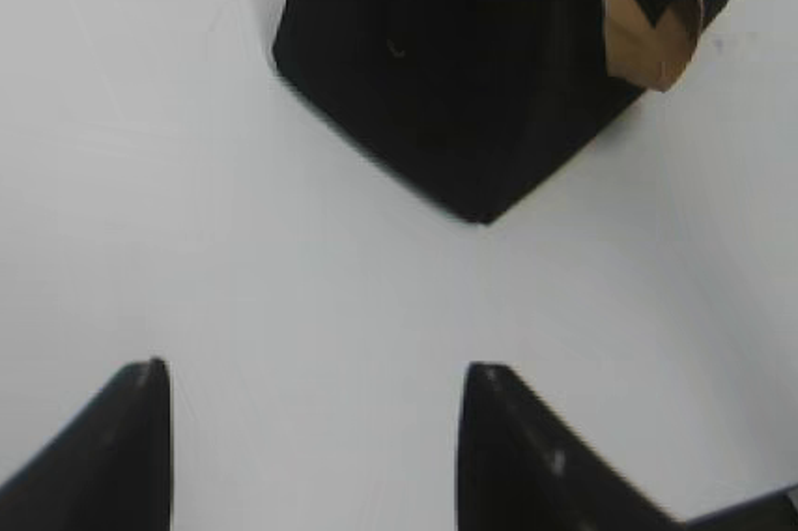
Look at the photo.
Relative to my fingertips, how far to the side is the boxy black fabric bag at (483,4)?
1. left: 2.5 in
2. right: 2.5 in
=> 2
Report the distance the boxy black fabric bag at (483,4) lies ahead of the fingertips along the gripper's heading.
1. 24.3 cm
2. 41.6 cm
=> 1
